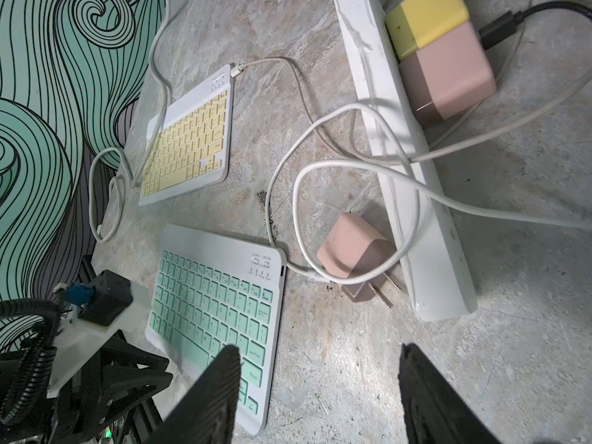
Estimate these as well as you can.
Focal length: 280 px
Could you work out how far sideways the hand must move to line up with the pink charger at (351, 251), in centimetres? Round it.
right: 2 centimetres
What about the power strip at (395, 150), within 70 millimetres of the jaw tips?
no
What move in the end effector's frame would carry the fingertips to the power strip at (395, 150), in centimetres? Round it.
right: 4 centimetres; up: 4 centimetres; forward: 9 centimetres
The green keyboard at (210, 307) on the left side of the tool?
yes
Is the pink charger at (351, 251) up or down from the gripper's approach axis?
down
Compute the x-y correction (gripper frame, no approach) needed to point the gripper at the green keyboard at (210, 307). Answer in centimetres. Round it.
left: 12 centimetres; down: 15 centimetres
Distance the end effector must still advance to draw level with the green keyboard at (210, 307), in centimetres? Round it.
approx. 16 centimetres
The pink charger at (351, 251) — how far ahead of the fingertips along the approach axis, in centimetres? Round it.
approx. 9 centimetres
